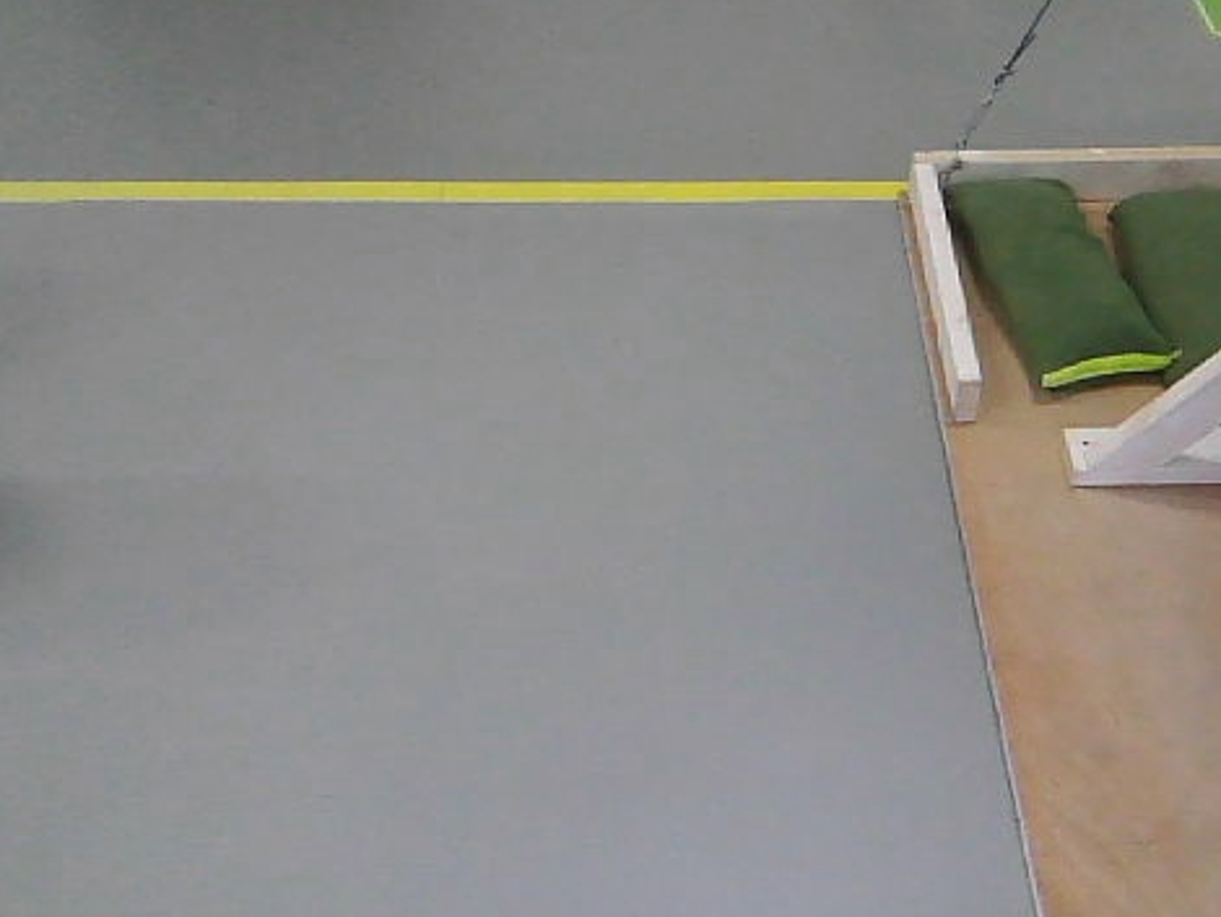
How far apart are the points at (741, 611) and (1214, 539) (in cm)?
63.0
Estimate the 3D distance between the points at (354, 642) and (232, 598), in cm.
19.0
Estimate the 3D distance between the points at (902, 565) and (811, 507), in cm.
14.9
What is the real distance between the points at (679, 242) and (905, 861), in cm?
111.7
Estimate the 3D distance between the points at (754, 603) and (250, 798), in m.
0.635
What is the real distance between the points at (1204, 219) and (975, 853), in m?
1.106
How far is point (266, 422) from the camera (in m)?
1.846
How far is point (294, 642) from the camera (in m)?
1.585
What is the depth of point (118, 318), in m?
1.997
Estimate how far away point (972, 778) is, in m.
1.447
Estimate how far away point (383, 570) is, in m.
1.644
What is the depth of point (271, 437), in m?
1.823
